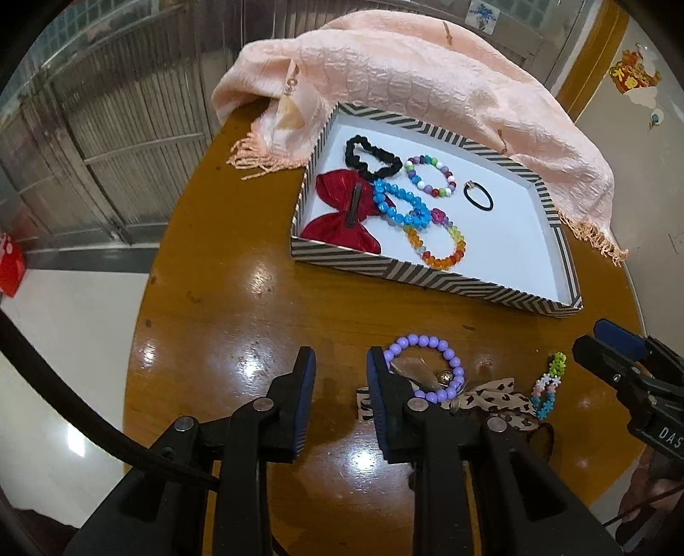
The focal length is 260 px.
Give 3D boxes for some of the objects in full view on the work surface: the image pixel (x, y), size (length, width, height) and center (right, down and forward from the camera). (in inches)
1. striped shallow box: [314, 252]; [12.9, 5.1, 1.2]; [5.0, -1.6, 9.5] in

